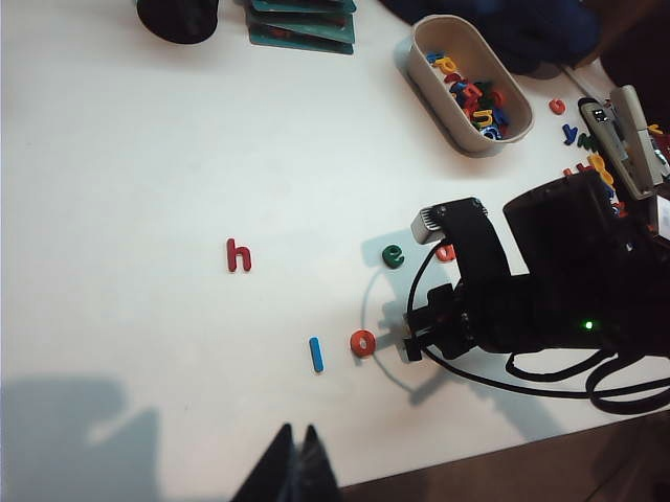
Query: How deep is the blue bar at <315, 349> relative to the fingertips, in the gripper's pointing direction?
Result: 27.7 centimetres.
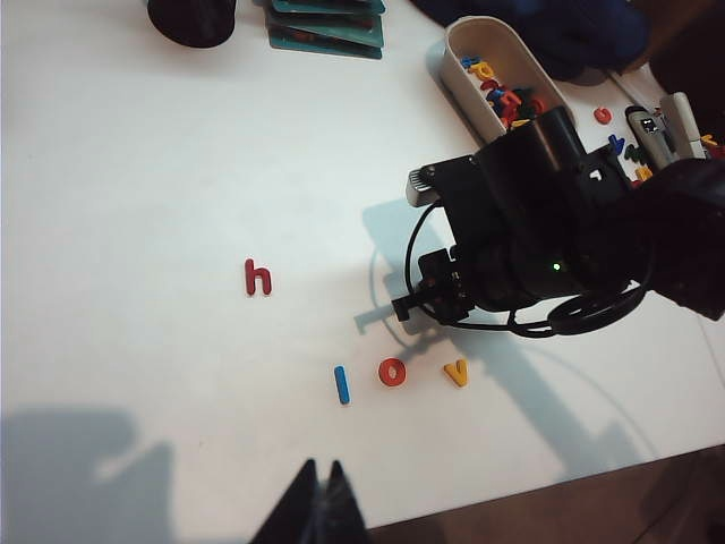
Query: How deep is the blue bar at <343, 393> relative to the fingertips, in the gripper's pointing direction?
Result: 26.7 centimetres.
